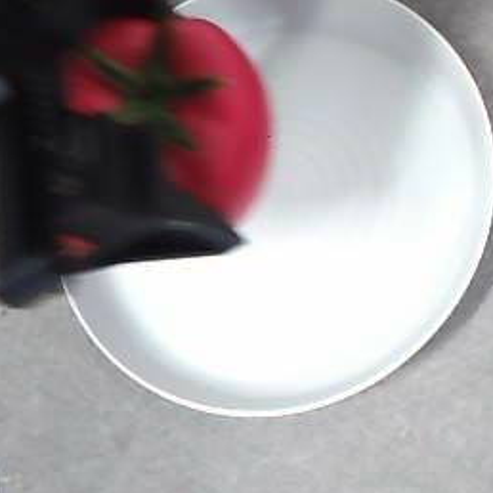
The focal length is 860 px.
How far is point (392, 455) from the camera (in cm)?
32.8
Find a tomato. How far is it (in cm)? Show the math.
Pixel: (176, 73)
Edge pixels: (92, 29), (266, 154)
Span in the image = √((266 - 92)² + (154 - 29)²) = 214 px
Actual span ≈ 5.8 cm
Distance from the camera = focal length · actual span / span in the image = 860 · 5.8 / 214 = 23.3 cm
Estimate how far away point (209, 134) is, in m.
0.231
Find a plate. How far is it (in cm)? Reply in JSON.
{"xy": [364, 230], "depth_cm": 34.6}
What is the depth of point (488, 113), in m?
0.350
